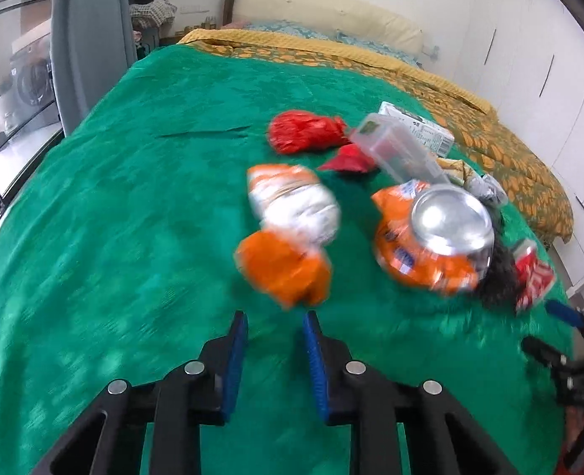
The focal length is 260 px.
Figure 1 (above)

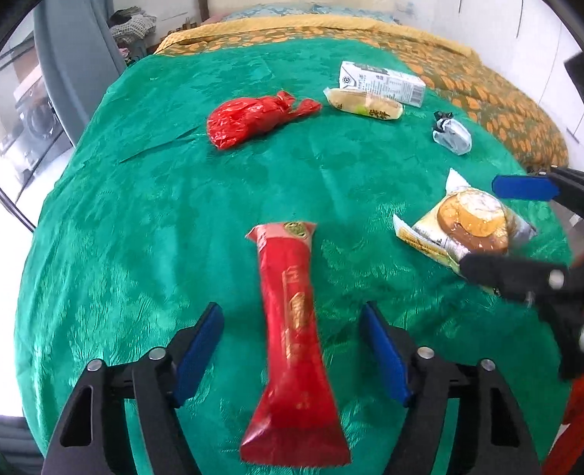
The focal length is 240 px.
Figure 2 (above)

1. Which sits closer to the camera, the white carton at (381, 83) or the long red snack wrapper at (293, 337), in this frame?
long red snack wrapper
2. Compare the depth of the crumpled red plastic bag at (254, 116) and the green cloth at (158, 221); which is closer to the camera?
green cloth
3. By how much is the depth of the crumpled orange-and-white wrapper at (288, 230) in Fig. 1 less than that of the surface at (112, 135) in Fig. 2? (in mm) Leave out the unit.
125
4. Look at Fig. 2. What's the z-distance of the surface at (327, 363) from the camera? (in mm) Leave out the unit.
105
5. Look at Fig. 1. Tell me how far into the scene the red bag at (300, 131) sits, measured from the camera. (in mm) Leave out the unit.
226
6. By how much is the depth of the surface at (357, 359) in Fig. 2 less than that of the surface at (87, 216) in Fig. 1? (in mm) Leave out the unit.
41
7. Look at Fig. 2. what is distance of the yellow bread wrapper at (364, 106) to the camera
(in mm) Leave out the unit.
226
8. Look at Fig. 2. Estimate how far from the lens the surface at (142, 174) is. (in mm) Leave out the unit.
188
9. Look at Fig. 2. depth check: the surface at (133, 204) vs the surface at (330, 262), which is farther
surface at (133, 204)
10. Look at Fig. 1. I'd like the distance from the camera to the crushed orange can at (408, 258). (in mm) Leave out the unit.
125
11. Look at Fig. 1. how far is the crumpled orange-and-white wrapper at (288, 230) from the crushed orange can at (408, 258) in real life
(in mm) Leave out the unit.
65
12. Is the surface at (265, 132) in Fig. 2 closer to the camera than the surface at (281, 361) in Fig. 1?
No.
